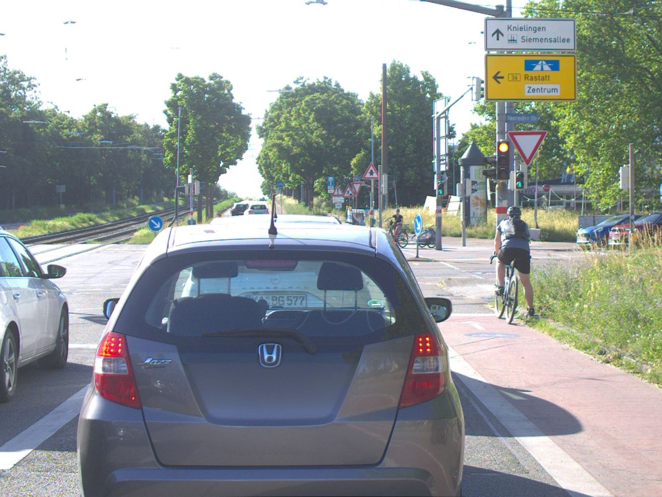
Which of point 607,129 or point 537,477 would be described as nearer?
point 537,477

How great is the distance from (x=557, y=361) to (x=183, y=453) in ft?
34.1

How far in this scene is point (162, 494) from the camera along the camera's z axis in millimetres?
5724

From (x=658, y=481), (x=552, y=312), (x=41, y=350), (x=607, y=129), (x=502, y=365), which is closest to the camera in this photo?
(x=658, y=481)

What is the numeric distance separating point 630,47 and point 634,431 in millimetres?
66813

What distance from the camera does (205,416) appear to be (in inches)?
225

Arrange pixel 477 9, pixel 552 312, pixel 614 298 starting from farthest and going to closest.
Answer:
1. pixel 477 9
2. pixel 552 312
3. pixel 614 298

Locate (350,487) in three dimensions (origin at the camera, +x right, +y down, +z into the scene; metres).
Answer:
(0.08, 0.95, 5.72)

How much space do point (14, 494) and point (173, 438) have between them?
2593mm

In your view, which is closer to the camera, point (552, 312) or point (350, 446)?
point (350, 446)

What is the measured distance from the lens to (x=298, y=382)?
586 centimetres

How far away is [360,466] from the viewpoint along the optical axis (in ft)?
18.8

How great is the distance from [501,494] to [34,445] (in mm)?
3333

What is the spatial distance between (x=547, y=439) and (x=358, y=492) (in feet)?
15.5

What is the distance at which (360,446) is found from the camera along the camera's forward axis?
5725mm

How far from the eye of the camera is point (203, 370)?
5.76 meters

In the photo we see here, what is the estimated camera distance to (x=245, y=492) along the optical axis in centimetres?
570

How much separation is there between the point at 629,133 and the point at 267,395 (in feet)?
244

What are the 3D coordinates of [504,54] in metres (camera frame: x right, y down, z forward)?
(3.65, -4.05, 29.83)

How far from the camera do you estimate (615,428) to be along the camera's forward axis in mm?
10683

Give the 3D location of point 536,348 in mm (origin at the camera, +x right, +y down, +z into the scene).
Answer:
(2495, 1201, 17228)

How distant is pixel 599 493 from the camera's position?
320 inches

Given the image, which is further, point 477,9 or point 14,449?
point 477,9
